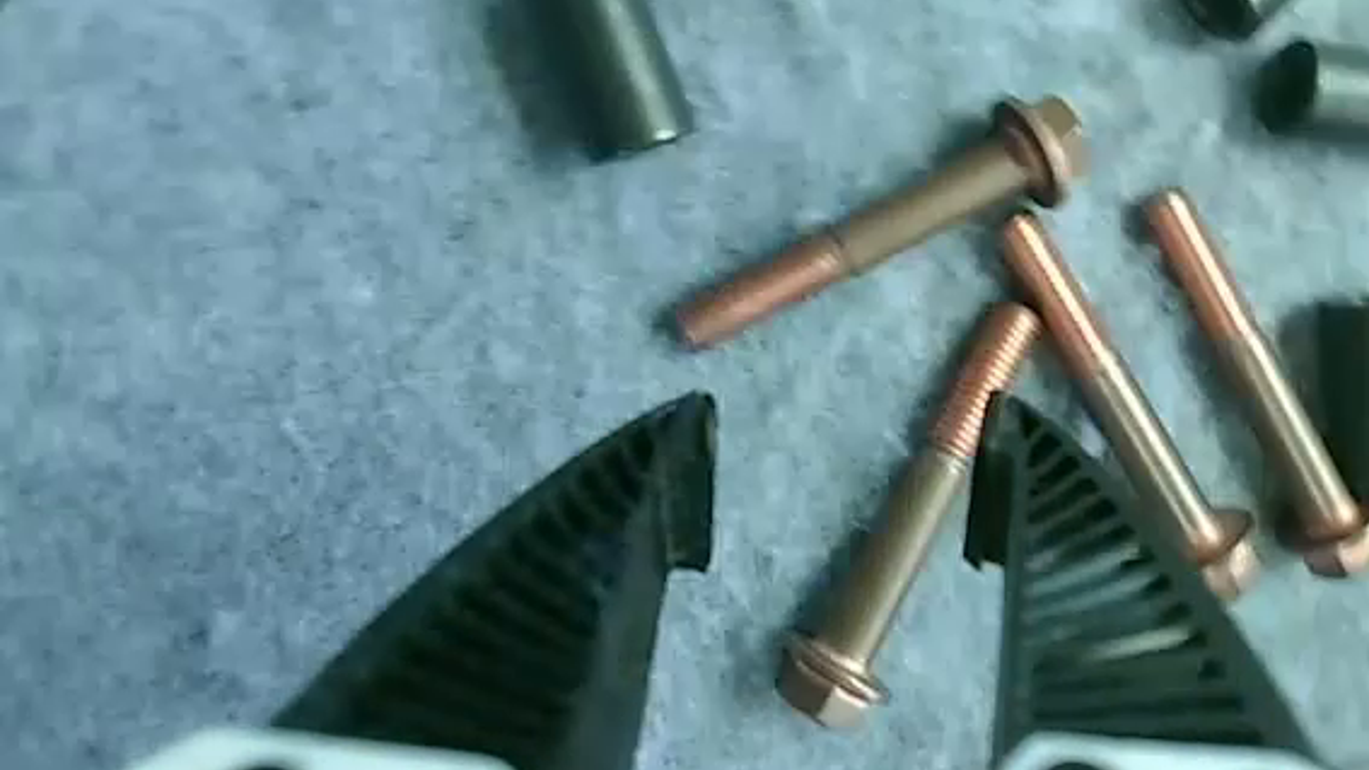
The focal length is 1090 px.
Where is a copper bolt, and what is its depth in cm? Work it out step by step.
Position in the image: (829, 681)
Edge pixels: (816, 719), (985, 314)
Size in the image = √((985 − 816)² + (719 − 314)²) = 439 px
Physical size ≈ 7.1 cm
Depth = focal length × physical size ÷ size in the image = 1090 × 7.1 ÷ 439 = 17.6 cm
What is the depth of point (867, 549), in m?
0.179
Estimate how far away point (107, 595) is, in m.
0.158
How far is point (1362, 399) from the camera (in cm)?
19.6
